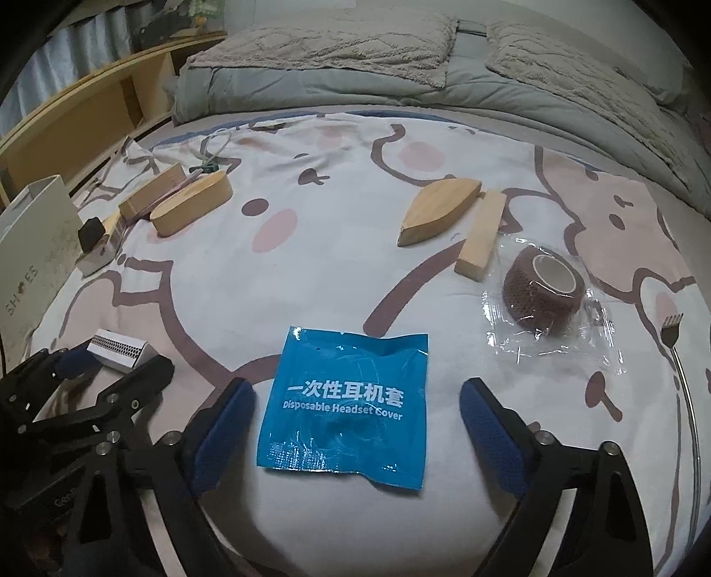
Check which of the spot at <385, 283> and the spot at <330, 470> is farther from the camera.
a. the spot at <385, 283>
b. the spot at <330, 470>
a
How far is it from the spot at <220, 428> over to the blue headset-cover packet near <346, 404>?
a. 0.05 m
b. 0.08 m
a
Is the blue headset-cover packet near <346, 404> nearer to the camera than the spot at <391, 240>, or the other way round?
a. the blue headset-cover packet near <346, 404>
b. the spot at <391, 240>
a
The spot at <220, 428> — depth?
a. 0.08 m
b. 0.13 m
a
